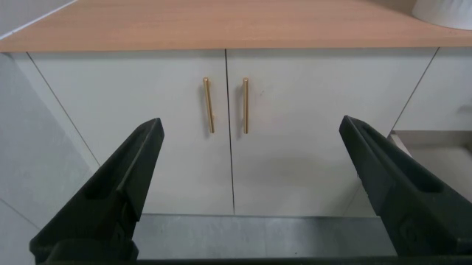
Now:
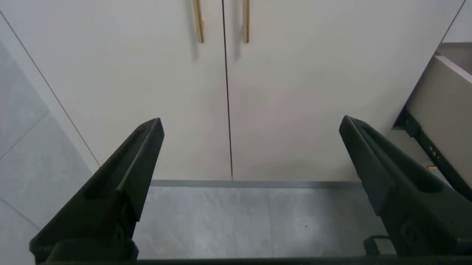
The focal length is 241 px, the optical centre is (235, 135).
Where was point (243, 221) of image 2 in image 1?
[243, 247]
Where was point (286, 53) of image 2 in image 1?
[277, 134]
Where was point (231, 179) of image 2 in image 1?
[233, 213]
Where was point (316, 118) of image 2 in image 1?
[302, 173]
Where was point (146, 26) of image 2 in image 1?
[170, 119]
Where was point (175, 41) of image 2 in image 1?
[191, 127]
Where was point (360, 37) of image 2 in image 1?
[333, 126]
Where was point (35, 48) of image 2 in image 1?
[84, 131]
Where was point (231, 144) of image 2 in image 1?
[233, 190]
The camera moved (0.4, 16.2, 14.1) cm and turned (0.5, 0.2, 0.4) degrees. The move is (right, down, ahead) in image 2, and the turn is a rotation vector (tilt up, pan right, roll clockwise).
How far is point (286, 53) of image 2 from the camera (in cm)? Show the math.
Match in image 1: (277, 134)
Lens distortion: small
Without the rotation = (277, 134) rotated by (-0.5, -0.2, -0.4) degrees = (276, 136)
Disparity in y = 136 - 53 = 83 px
Pixels from centre = 136 - 135 = 1 px
Depth = (focal length * move down - pixels from centre * move ahead) / disparity = (241 * 16.2 - 1 * 14.1) / 83 = (3904.2 - 14.1) / 83 = 3890.1 / 83 = 46.9 cm
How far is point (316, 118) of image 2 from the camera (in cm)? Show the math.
Match in image 1: (302, 173)
Lens distortion: small
Without the rotation = (302, 173) rotated by (-0.5, -0.2, -0.4) degrees = (301, 175)
Disparity in y = 175 - 118 = 57 px
Pixels from centre = 175 - 135 = 40 px
Depth = (focal length * move down - pixels from centre * move ahead) / disparity = (241 * 16.2 - 40 * 14.1) / 57 = (3904.2 - 564) / 57 = 3340.2 / 57 = 58.6 cm
